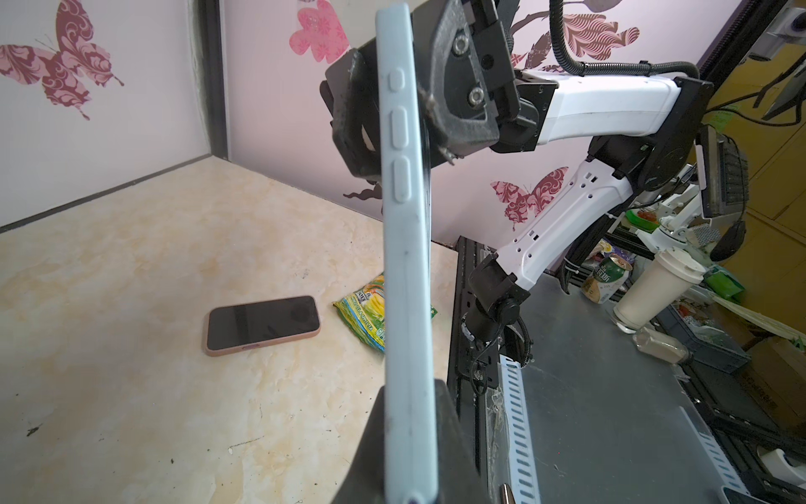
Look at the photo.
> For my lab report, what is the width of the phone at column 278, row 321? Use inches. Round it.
3 inches
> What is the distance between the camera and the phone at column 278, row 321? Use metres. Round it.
0.43 metres
